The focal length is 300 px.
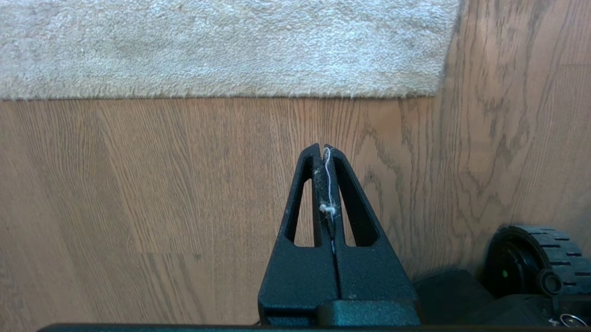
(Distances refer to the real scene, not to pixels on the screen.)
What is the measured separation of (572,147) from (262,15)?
482mm

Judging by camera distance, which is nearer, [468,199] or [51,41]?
[51,41]

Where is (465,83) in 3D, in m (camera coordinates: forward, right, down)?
(0.411, 0.233, -0.122)

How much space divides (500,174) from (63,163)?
2.290 ft

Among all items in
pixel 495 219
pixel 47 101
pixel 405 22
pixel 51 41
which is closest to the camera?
pixel 405 22

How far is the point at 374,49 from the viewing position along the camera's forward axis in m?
0.377

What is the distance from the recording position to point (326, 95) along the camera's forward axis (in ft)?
1.318

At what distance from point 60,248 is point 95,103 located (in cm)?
30.9

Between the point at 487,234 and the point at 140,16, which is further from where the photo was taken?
the point at 487,234

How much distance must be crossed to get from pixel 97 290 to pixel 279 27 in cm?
60.8

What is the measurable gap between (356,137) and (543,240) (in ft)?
0.957

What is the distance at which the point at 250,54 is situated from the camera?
15.63 inches

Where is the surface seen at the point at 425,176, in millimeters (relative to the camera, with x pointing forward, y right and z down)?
(470, 202, 8)

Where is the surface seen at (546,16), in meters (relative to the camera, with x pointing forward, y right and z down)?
(0.375, 0.314, -0.195)

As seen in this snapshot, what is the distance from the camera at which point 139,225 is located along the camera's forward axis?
0.531 m

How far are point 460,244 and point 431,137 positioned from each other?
209mm

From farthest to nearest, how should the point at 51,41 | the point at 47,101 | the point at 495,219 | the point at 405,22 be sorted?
the point at 495,219 > the point at 47,101 > the point at 51,41 > the point at 405,22

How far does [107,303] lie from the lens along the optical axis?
2.016ft

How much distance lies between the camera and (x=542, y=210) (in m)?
0.486

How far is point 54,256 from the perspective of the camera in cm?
57.2

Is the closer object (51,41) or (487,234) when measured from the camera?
(51,41)

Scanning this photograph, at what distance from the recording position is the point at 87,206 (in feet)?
1.710

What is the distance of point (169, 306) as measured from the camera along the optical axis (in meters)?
0.610
